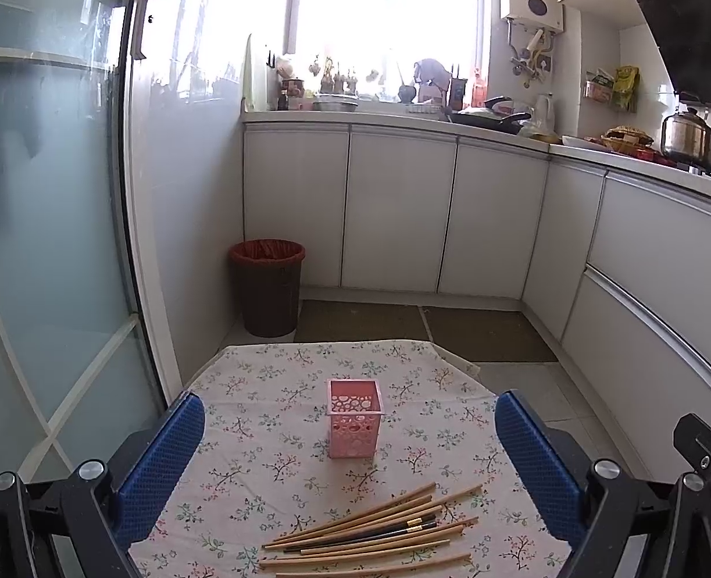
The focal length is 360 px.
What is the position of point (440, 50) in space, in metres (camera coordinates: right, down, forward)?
(0.470, -1.308, 1.614)

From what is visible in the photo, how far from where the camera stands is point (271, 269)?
1140 mm

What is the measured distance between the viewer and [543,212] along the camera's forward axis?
4.309 ft

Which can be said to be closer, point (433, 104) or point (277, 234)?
point (277, 234)

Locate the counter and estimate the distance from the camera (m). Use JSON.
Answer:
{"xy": [507, 136], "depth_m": 1.201}

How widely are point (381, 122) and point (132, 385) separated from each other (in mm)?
1140

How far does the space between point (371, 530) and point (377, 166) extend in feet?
3.852

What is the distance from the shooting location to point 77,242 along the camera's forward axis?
334mm

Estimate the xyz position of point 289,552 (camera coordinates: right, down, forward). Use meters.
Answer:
(-0.081, 0.323, 0.349)

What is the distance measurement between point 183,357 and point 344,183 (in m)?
0.833

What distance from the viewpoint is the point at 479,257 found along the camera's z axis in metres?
1.427

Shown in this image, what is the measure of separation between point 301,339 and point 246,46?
1.122m

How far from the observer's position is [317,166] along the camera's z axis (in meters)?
1.278

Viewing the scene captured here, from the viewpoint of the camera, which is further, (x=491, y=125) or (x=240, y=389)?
(x=491, y=125)

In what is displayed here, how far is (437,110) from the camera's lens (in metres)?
1.555

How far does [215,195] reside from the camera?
3.401ft

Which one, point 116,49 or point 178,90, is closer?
point 116,49

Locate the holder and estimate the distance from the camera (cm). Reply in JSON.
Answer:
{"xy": [353, 425], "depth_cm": 47.4}

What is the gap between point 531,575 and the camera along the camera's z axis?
30.4 centimetres
